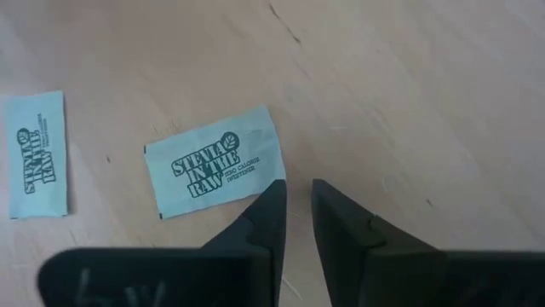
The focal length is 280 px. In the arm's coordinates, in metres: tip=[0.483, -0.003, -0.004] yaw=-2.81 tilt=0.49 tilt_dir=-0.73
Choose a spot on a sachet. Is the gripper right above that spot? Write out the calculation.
Sachet: at (274, 166)
Where the gripper would land: (299, 201)
Gap right in the picture ~ -0.009 m
Gap up in the picture ~ 0.014 m
Picture right, in the arm's axes = (cos(yaw), sin(yaw)) = (cos(-2.81), sin(-2.81)) = (-0.946, -0.326)
Picture up, in the arm's axes = (-sin(yaw), cos(yaw)) = (0.326, -0.946)
Move = gap right * picture right + gap up * picture up = -0.009 * (-0.946, -0.326) + 0.014 * (0.326, -0.946) = (0.013, -0.010) m
Goal = tip + move = (0.483, -0.003) + (0.013, -0.010) = (0.496, -0.013) m
Length of the move = sqrt(0.013**2 + (-0.010)**2) = 0.016 m
Lined up (within 0.02 m)? 0.016 < 0.02, so yes
